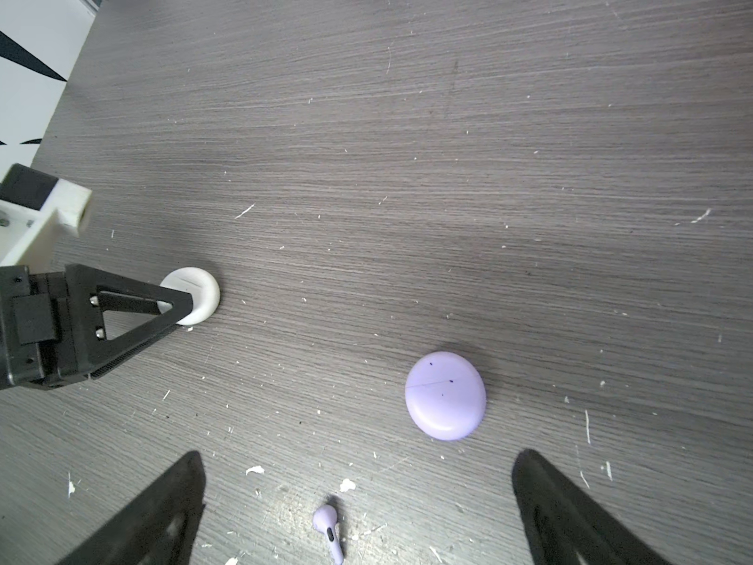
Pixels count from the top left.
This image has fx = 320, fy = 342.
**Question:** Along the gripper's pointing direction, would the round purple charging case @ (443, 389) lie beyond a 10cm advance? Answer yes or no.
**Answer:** no

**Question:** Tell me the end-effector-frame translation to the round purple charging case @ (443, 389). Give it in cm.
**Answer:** 5.1cm right; 5.1cm down; 8.2cm forward

